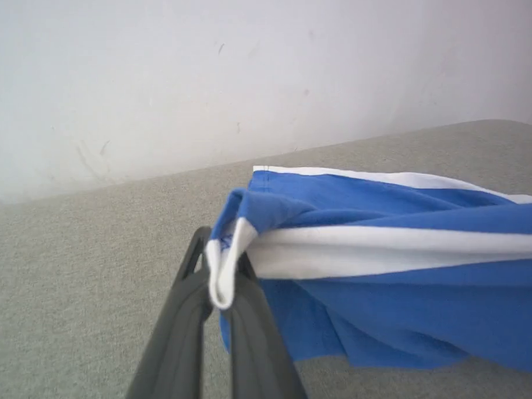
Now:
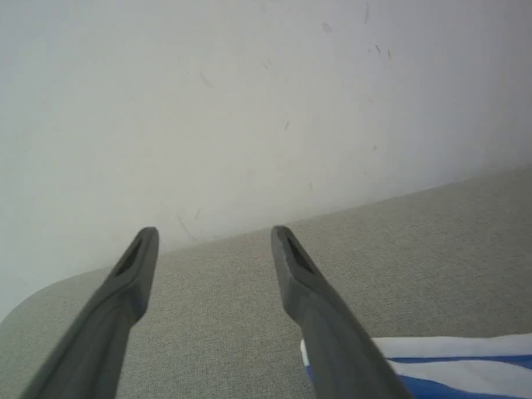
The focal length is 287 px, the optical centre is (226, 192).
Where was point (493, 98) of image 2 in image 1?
[417, 57]
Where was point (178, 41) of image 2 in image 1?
out of view
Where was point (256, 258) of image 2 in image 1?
[182, 207]
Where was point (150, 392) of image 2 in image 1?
[47, 388]
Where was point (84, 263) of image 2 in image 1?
out of view
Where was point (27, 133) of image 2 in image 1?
out of view
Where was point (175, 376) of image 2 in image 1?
[83, 363]
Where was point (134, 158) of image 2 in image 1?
[9, 62]
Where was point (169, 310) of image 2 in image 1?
[69, 272]
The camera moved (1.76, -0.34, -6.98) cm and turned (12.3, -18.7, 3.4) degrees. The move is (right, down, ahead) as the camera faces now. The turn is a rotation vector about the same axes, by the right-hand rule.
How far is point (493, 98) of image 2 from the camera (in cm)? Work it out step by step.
Same point in image 1: (417, 57)
Lens distortion: too large to triangulate
Depth by eye ≈ 49.6 cm
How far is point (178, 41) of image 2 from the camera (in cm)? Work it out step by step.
Same point in image 1: out of view, so can't triangulate
Depth by eye ≈ 43.1 cm
